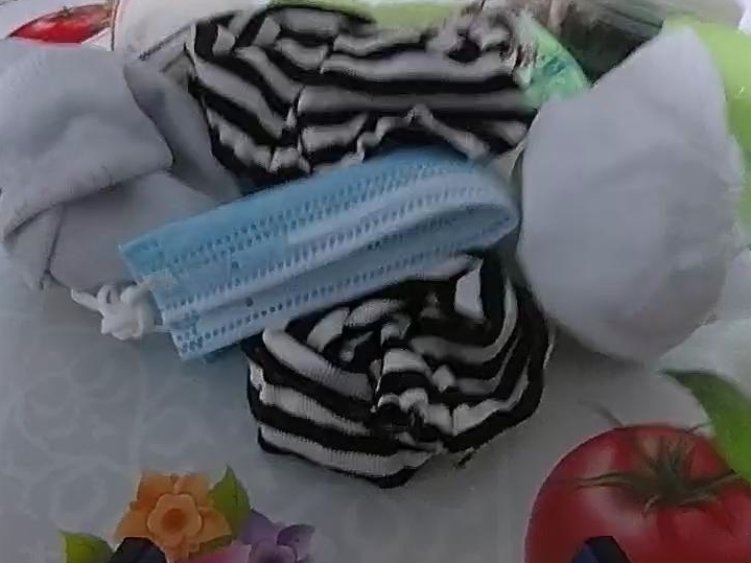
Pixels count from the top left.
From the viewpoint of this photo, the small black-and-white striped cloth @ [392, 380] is twelve centimetres away.
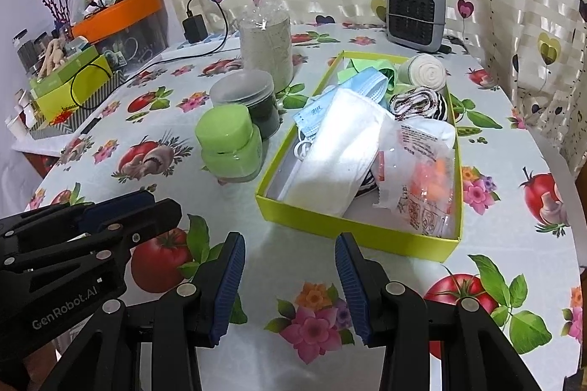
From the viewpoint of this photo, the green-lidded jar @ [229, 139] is twenty-one centimetres away.
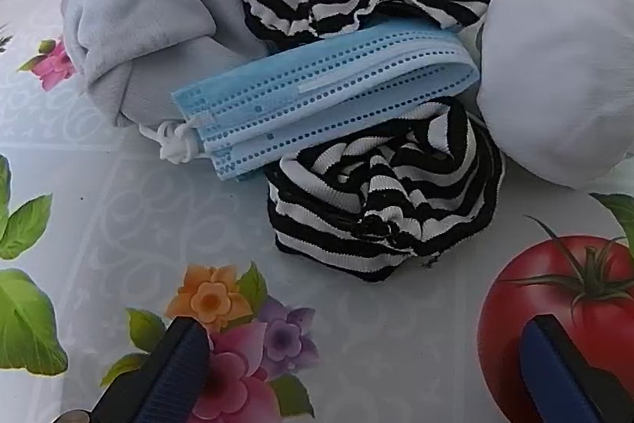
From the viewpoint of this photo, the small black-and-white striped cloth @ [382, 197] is twelve centimetres away.
